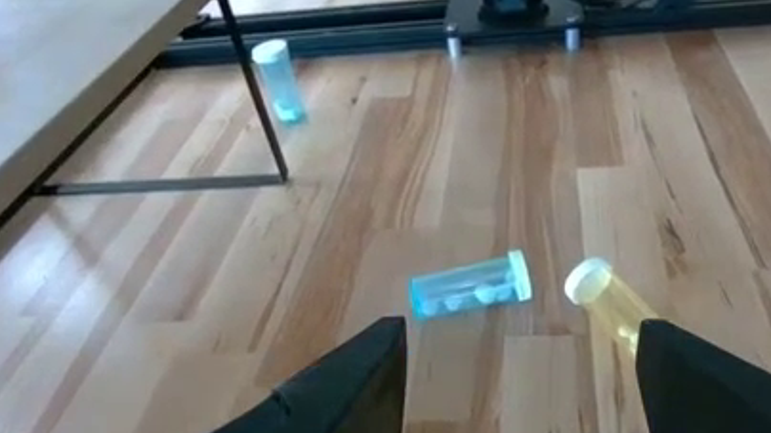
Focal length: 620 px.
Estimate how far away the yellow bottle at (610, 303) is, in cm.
31.6
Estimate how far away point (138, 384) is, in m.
0.320
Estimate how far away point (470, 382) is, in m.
0.300
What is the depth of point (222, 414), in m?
0.301
